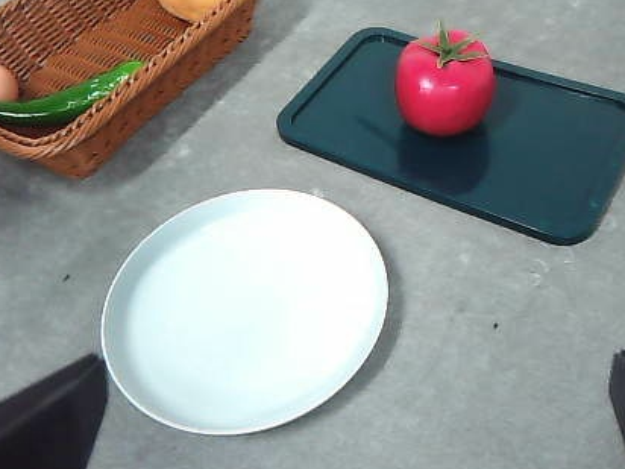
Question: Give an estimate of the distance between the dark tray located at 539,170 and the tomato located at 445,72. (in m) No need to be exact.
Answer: 0.10 m.

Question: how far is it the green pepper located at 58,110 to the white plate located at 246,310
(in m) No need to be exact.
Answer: 0.24 m.

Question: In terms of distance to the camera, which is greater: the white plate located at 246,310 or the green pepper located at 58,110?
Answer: The green pepper.

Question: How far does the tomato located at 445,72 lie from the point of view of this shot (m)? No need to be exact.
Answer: 0.50 m.

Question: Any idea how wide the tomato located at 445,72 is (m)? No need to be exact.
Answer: 0.07 m.

